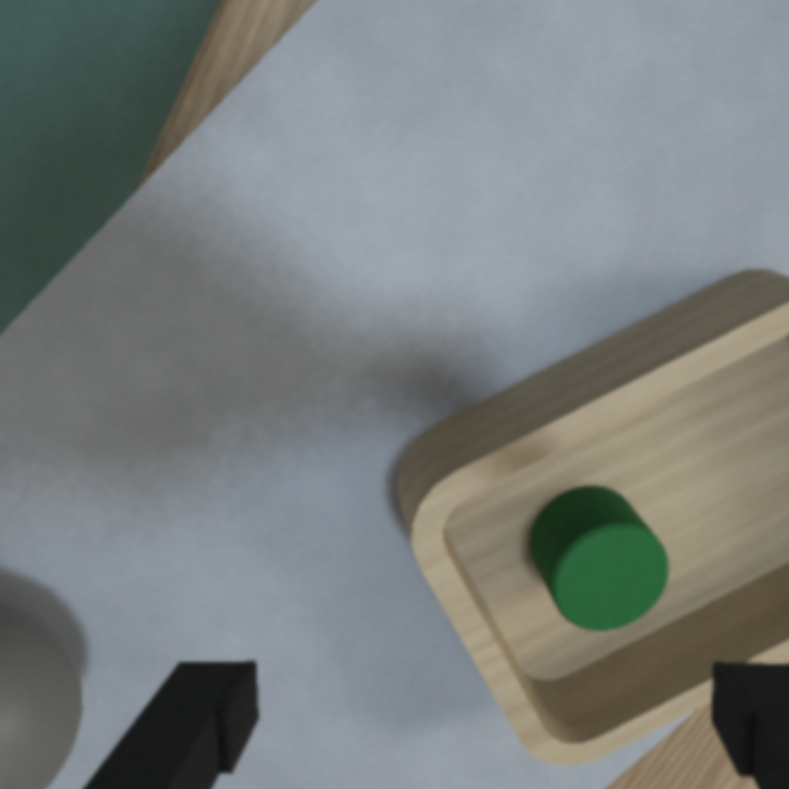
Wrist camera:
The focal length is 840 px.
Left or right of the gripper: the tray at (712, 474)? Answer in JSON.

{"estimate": "right"}

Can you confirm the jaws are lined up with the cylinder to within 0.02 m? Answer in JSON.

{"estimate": false}

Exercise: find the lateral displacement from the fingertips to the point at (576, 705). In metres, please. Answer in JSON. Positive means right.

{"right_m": 0.029}

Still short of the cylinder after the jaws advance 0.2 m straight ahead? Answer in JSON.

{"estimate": false}

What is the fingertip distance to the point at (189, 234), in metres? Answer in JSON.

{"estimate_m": 0.135}

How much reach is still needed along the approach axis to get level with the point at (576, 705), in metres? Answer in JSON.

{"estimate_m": 0.124}

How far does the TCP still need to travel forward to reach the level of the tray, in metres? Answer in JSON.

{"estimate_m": 0.132}

